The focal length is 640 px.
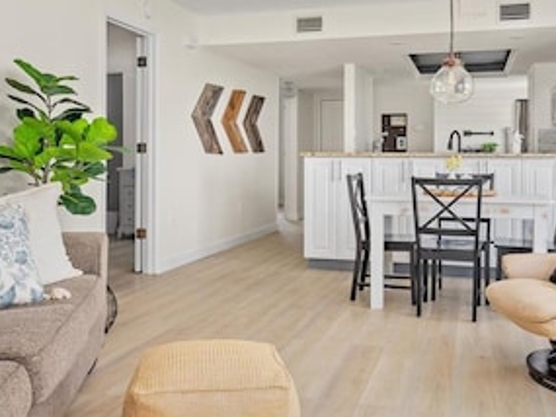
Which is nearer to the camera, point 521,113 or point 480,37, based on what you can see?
point 480,37

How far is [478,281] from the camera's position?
4.20 meters

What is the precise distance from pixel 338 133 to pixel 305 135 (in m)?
0.58

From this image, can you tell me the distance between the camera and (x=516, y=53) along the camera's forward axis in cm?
707

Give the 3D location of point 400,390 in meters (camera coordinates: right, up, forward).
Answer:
(0.56, -0.81, 2.92)

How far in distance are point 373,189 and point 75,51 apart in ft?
9.62

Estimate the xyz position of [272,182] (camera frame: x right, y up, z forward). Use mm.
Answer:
(-75, 378, 8819)

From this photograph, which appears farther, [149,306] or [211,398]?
[149,306]

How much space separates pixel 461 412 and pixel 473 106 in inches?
294

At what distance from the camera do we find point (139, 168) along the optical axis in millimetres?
5612

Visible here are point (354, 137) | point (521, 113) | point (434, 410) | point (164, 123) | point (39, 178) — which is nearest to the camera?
point (434, 410)

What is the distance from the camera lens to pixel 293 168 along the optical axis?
34.7 feet

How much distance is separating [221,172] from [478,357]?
13.8 feet

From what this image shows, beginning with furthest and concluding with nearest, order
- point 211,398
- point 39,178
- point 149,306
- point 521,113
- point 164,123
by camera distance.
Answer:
point 521,113
point 164,123
point 149,306
point 39,178
point 211,398

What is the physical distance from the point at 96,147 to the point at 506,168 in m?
3.62

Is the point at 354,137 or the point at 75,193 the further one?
the point at 354,137

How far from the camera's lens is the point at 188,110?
621 centimetres

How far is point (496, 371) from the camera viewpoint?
318cm

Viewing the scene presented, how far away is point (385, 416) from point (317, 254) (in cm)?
345

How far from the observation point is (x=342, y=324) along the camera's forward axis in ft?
13.3

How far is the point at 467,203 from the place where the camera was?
4.37 m

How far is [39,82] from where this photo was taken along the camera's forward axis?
3.54 metres

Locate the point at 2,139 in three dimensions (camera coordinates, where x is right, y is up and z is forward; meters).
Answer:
(-1.62, 0.41, 3.77)
